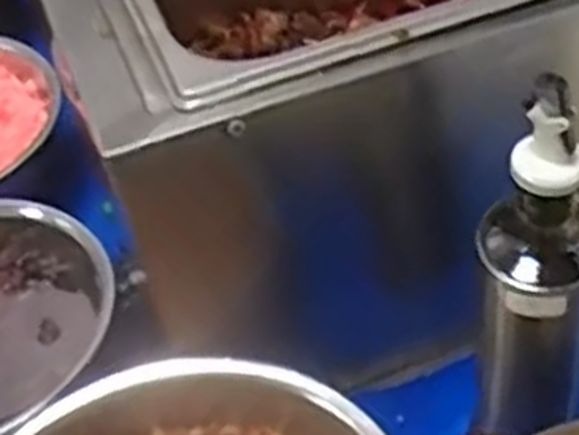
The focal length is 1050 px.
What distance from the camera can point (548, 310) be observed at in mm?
479

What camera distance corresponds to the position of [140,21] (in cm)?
53.8

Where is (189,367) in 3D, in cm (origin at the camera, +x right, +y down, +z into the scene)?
(-5.3, 8.3, 59.4)

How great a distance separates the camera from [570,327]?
497mm

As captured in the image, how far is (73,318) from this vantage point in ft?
2.229

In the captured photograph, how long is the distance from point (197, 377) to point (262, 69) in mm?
189

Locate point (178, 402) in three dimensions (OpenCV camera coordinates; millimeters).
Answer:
(-59, 102, 594)

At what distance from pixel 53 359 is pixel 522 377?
29.4 centimetres

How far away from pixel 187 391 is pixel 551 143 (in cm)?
26.1

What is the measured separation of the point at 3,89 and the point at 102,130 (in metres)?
0.338

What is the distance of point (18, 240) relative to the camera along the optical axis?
74.4 centimetres

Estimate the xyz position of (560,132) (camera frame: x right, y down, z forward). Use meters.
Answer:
(0.115, -0.036, 0.433)

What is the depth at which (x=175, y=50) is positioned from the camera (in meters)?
0.513

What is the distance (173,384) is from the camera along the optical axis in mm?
592

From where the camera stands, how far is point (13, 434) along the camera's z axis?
22.45 inches

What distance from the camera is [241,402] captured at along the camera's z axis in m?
0.598

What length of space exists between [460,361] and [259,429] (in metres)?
0.149
